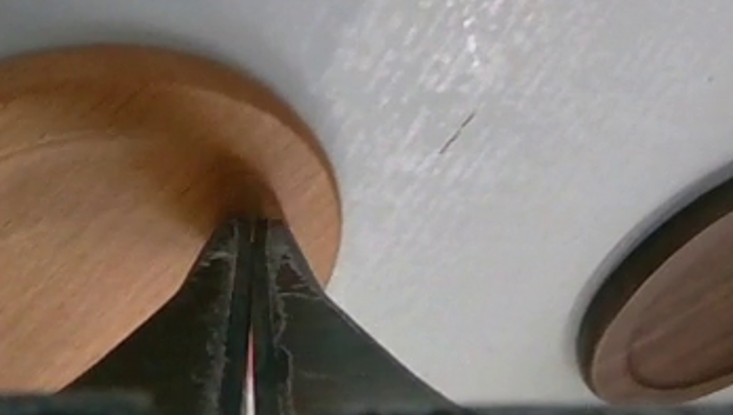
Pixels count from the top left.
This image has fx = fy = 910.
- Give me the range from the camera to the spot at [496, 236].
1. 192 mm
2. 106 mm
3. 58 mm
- 1. 192 mm
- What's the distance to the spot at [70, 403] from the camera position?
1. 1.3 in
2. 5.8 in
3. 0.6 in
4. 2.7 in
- 1. 1.3 in
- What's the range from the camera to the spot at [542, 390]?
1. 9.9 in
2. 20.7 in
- 1. 9.9 in
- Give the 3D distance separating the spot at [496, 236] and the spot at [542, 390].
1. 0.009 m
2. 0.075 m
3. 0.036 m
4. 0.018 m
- 2. 0.075 m
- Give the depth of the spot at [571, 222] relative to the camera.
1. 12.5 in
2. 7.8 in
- 2. 7.8 in
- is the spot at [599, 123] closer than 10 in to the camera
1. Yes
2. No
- 1. Yes
